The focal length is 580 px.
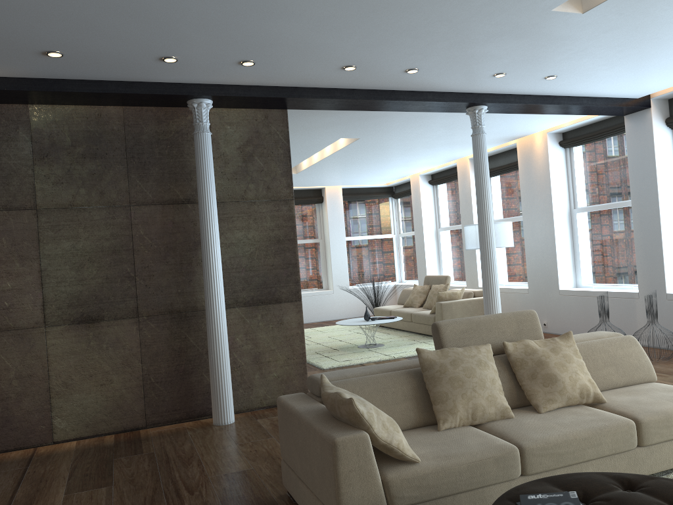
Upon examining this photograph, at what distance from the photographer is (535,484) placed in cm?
252

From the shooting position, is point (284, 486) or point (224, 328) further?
point (224, 328)

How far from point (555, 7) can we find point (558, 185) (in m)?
5.03

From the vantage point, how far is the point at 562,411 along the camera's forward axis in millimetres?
3432

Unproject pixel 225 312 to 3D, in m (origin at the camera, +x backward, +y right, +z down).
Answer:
(-5.25, -1.00, 0.54)

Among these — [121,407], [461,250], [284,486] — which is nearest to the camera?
[284,486]

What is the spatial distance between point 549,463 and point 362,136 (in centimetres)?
556

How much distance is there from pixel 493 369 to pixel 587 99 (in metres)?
4.37

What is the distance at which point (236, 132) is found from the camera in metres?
5.60

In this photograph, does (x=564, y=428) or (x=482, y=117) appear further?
(x=482, y=117)

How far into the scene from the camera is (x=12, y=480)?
4.12 metres

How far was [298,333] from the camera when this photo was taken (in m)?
5.75

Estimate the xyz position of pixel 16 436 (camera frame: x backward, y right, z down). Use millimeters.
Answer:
(-4852, -2667, 1535)

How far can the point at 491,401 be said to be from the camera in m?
3.36

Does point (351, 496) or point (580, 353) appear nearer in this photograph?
point (351, 496)

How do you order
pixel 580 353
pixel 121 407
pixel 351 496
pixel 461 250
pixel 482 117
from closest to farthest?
pixel 351 496
pixel 580 353
pixel 121 407
pixel 482 117
pixel 461 250

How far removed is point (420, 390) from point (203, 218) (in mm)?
2670

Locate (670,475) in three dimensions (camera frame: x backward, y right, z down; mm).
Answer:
(-3300, 1892, 1263)

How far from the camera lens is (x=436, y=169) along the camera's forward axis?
38.1 feet

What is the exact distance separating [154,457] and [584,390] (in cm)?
308

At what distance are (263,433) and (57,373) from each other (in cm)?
185

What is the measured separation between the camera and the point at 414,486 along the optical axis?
2729 millimetres

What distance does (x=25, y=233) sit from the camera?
4931 mm
